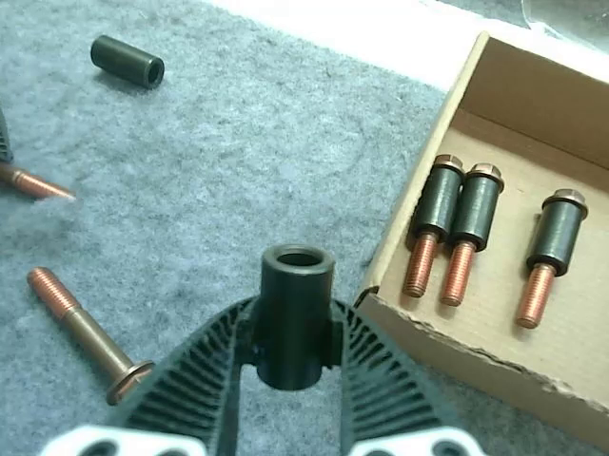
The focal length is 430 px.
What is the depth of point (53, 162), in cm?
21.2
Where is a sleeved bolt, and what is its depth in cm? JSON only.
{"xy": [565, 209], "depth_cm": 20.9}
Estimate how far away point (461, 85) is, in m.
0.19
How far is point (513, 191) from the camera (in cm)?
23.2
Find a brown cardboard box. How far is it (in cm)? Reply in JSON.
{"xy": [520, 113], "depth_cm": 24.1}
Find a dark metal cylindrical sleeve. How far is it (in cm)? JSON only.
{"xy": [117, 57], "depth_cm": 22.9}
